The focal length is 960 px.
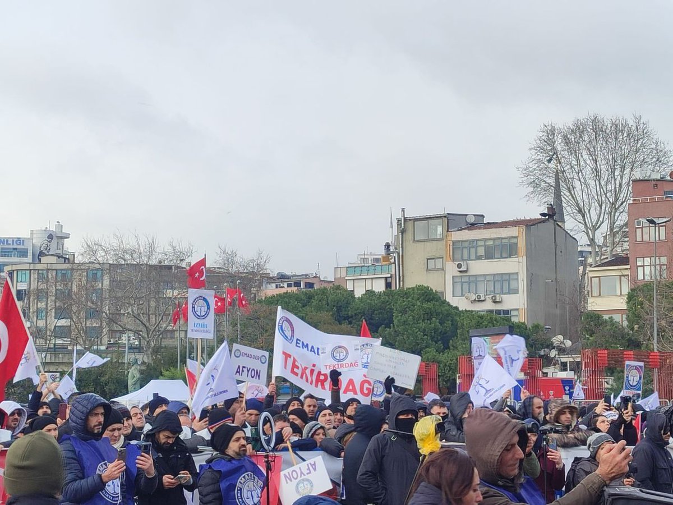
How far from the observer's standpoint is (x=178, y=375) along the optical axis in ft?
154

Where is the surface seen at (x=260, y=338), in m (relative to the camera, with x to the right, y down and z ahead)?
(-4.36, 4.94, 55.19)

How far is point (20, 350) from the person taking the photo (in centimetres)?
1048

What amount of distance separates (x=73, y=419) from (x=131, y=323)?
62.2m

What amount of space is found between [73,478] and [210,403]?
527 cm

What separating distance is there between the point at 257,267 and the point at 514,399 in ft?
156

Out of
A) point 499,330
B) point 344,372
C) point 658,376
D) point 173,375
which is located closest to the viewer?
point 344,372

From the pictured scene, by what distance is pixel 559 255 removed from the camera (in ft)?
236

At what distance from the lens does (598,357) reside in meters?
33.4

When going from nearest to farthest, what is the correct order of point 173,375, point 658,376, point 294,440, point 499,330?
point 294,440 < point 499,330 < point 658,376 < point 173,375

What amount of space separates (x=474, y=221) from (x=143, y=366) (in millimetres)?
28523

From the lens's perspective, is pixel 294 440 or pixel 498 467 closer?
pixel 498 467

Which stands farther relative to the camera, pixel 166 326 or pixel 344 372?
pixel 166 326

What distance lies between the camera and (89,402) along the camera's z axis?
251 inches

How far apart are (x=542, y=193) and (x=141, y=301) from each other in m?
26.9

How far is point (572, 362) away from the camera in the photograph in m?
53.4

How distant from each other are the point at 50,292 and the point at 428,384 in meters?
36.6

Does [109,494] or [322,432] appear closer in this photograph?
[109,494]

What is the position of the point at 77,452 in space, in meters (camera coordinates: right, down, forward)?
(-1.70, 1.31, 6.32)

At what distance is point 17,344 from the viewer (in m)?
10.6

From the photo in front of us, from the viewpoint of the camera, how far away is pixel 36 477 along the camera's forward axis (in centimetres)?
413

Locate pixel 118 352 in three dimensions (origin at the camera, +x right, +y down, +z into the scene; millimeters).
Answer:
(-15104, 6883, 66500)

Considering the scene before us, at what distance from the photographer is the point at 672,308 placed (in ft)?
134
